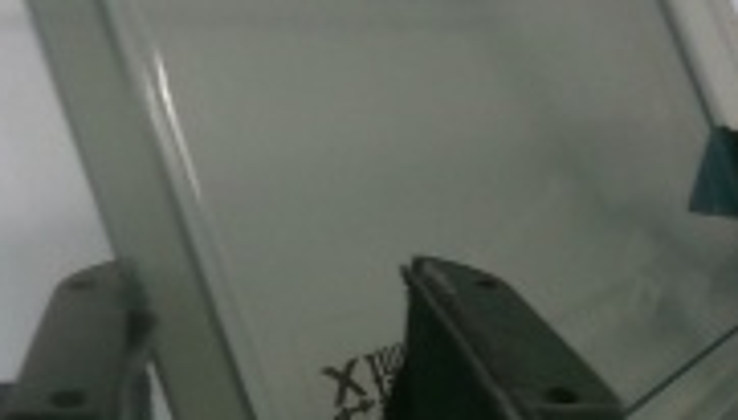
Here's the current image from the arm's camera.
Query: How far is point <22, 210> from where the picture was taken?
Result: 0.123 metres
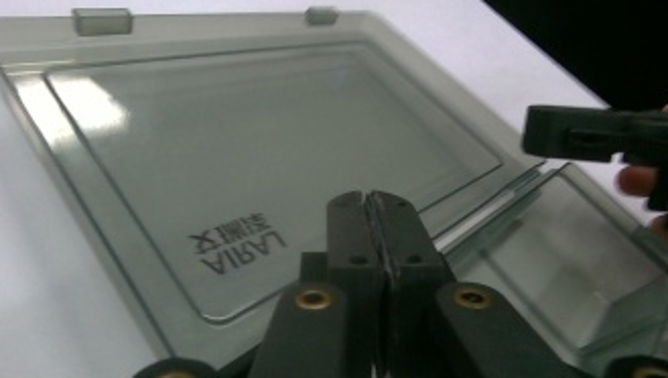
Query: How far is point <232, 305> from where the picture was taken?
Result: 0.124 metres
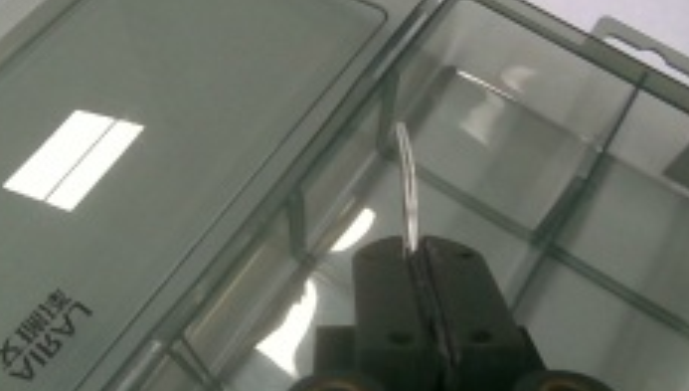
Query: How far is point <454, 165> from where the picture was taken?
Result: 0.225 metres
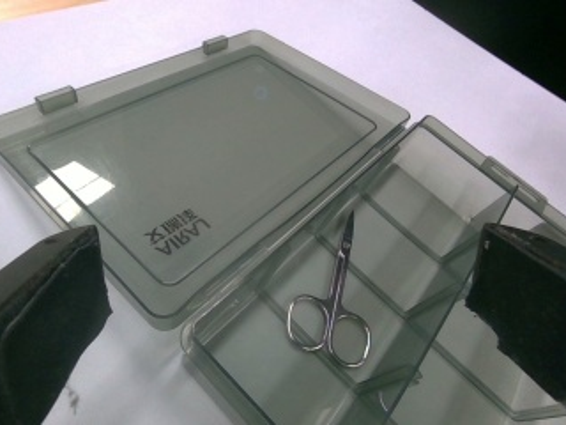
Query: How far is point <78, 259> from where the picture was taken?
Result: 0.074 metres
